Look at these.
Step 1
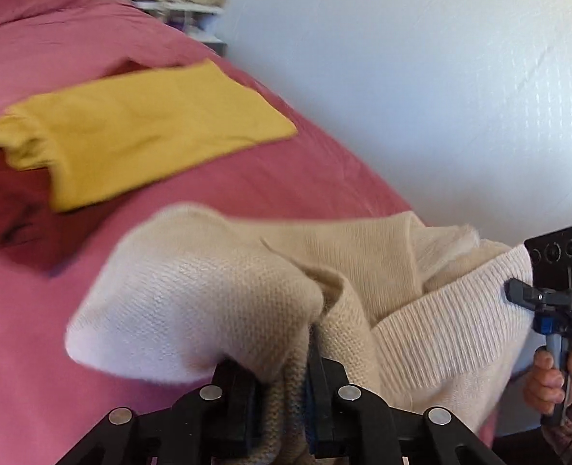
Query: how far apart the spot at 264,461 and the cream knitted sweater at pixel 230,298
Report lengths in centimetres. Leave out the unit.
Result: 5.7
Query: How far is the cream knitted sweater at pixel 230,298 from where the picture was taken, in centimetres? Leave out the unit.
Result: 9.2
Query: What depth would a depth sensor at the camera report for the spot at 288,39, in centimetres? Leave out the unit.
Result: 119.6
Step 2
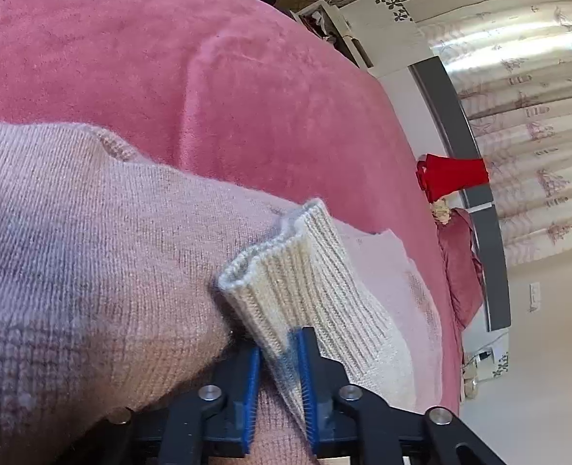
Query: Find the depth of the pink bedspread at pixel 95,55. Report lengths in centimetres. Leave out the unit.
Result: 12.0
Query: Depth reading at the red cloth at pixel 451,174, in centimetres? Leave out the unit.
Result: 142.8
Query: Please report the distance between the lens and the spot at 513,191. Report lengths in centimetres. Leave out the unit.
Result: 137.2
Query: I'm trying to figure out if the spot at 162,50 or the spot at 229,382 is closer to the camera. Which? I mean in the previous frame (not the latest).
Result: spot at 229,382
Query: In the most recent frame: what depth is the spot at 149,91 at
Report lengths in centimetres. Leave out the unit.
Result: 14.9
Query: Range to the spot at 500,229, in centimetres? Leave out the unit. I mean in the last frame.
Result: 146.9
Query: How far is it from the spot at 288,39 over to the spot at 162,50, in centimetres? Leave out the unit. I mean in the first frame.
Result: 85.4
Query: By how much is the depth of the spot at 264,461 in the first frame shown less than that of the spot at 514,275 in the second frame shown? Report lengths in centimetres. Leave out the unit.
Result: 143.6
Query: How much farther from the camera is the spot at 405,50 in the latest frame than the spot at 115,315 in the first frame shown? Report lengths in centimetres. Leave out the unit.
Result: 125.0
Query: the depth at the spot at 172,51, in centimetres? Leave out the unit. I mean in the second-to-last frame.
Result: 57.8
